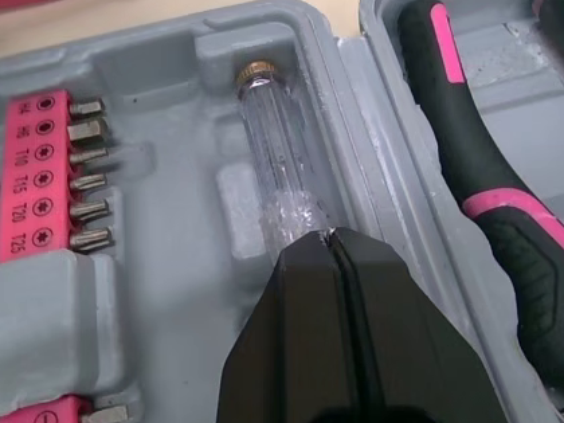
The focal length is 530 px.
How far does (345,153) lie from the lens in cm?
11.4

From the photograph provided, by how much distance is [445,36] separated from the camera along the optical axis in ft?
0.421

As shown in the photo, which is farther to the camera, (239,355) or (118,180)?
(118,180)

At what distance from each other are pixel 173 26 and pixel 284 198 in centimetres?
5.6

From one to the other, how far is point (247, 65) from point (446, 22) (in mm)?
51

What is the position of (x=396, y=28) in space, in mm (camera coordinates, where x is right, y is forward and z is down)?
(31, 140, -49)

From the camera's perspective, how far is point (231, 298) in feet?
0.393

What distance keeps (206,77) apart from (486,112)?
0.240 ft

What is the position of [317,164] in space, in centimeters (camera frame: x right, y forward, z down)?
(0.8, 12.2, -1.1)

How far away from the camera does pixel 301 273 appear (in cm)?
7.9

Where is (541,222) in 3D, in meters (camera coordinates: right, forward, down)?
(0.051, 0.104, 0.002)

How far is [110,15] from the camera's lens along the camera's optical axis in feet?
0.599

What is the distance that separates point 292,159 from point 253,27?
0.123 ft

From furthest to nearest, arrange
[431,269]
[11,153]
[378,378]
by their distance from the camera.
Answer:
1. [11,153]
2. [431,269]
3. [378,378]

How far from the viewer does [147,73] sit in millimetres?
142

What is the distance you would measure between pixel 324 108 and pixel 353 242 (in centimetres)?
3.9

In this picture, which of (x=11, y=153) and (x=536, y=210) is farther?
(x=11, y=153)

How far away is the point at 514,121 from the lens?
130 mm

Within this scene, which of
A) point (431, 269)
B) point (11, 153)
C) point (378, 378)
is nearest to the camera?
point (378, 378)

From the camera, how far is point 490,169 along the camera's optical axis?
112 millimetres

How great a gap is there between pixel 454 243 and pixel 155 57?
0.090 meters

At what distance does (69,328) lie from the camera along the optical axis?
0.103 metres

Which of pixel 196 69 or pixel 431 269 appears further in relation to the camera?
pixel 196 69
